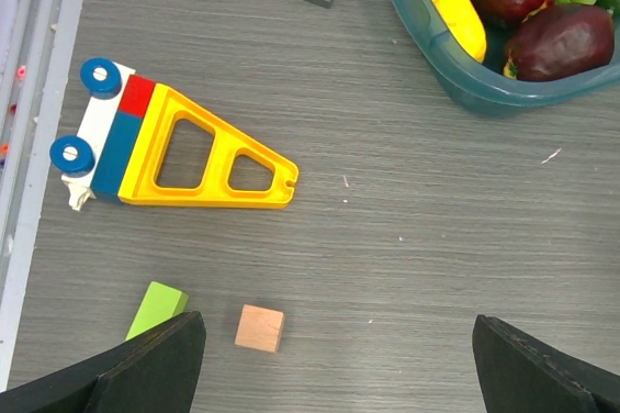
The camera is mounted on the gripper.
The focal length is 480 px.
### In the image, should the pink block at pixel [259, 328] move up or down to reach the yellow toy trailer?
Up.

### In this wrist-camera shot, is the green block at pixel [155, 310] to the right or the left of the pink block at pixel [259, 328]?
Left.

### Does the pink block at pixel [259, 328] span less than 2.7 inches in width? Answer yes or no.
Yes.

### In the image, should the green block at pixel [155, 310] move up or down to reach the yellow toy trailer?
Up.

